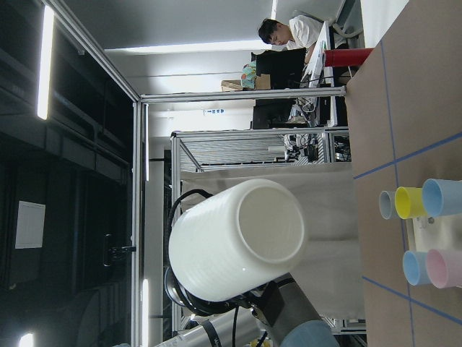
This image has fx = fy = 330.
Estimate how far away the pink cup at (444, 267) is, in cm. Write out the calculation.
True size ≈ 7.1 cm
Endpoints: (444, 249), (444, 287)
Size in the image = 287 - 249 = 38 px
Distance from the camera = focal length × true size / size in the image = 330 × 7.1 / 38 = 61.7 cm
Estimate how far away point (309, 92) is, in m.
1.44
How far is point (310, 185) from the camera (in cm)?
198.6
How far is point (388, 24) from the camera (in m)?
1.24
